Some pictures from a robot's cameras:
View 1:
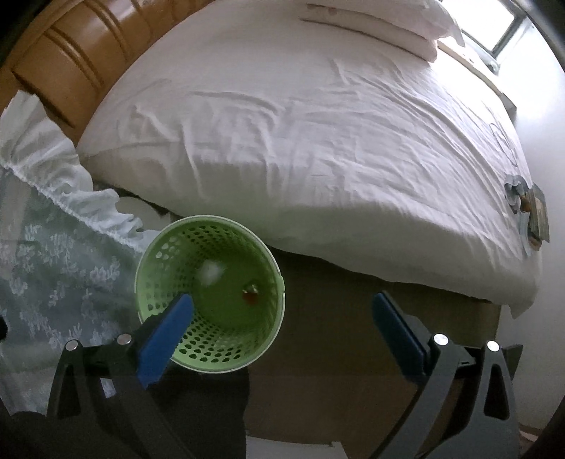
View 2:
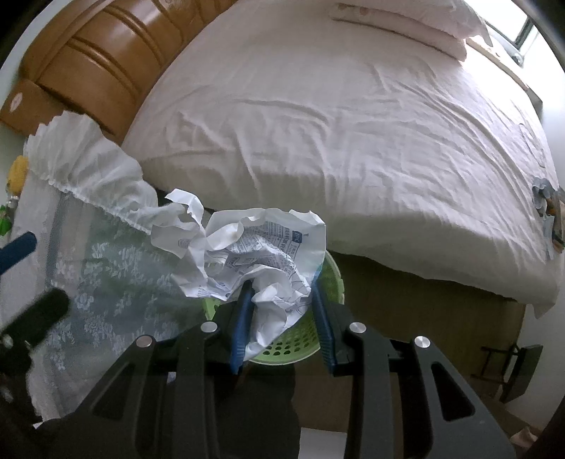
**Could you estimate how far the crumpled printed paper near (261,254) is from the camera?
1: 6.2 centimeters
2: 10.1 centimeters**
2

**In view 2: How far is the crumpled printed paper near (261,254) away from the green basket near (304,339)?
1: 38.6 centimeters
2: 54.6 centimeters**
1

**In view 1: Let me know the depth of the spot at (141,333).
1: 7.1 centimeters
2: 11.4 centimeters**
1

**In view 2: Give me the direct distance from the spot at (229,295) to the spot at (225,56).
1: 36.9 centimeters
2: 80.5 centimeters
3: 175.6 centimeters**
2

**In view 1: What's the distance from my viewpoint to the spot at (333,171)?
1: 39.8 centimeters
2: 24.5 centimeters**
1

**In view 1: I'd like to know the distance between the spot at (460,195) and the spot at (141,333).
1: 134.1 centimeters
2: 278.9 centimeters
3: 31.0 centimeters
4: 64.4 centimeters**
4

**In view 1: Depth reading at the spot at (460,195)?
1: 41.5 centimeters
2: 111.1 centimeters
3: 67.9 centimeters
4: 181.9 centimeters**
1

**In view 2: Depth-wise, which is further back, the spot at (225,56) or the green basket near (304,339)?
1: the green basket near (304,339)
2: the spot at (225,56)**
2

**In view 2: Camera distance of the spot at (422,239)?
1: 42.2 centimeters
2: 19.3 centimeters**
1

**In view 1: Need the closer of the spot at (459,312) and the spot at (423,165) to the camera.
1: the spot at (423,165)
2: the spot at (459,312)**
1

